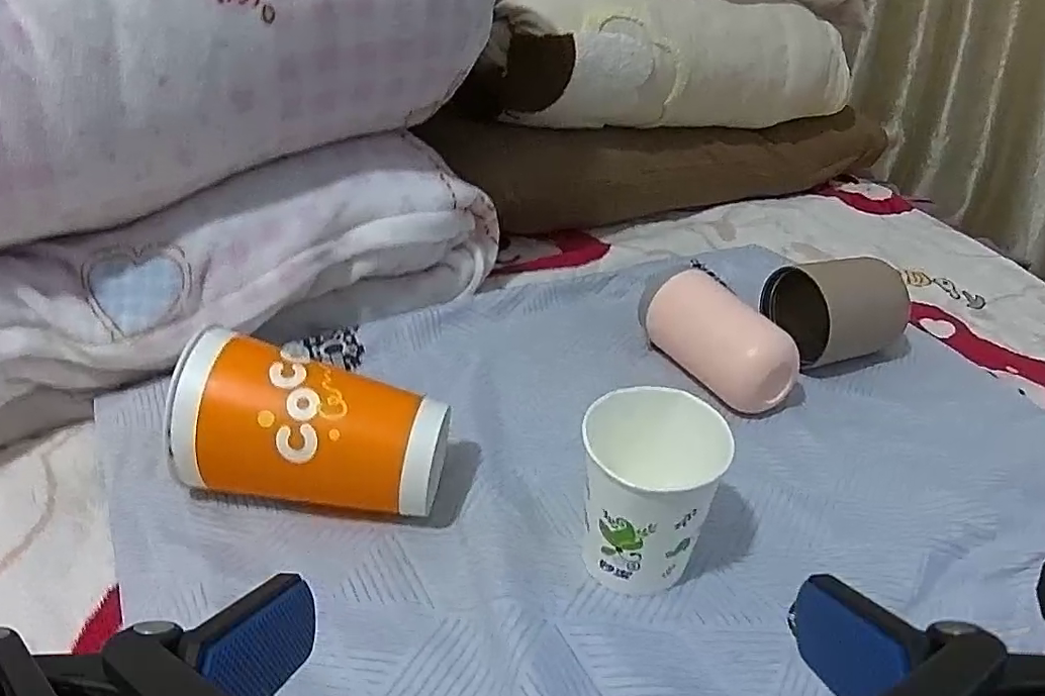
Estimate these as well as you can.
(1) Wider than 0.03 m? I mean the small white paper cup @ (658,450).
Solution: yes
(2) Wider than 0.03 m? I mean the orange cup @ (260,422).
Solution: yes
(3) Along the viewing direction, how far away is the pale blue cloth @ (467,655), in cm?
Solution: approx. 31.9 cm
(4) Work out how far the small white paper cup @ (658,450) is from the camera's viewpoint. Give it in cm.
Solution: approx. 35.4 cm
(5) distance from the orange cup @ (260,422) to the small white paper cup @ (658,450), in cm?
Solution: approx. 19.2 cm
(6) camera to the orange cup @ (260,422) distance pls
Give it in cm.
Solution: approx. 34.6 cm
